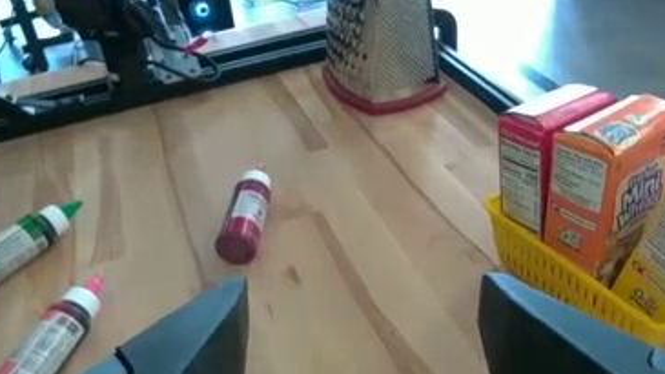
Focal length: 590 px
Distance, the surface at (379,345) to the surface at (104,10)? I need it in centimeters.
That's roughly 48.1 cm.
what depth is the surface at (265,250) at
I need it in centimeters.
That's 50.5 cm.
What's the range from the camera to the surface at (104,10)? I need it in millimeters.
The depth is 653 mm.
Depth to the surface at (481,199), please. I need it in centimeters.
Maybe 53.3 cm.
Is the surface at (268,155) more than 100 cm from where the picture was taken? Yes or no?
No
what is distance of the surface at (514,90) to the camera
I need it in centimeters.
Roughly 65.8 cm from the viewpoint.
